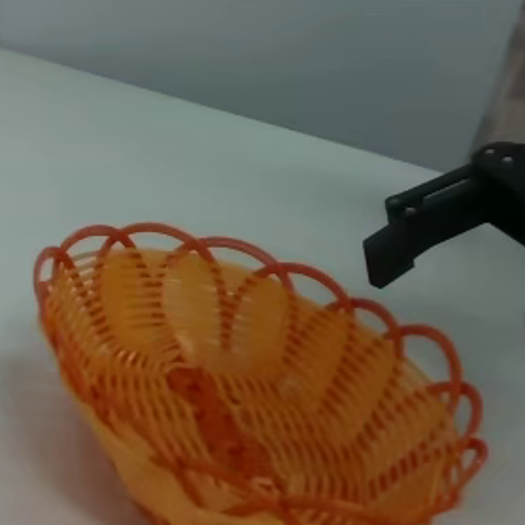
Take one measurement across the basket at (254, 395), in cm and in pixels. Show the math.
True size ≈ 13.6 cm
Edge pixels: (38, 305), (444, 511)
Size in pixels = √((444 - 38)² + (511 - 305)²) = 455 px
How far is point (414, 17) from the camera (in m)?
0.774
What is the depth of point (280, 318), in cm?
41.0
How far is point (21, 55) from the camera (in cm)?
83.0
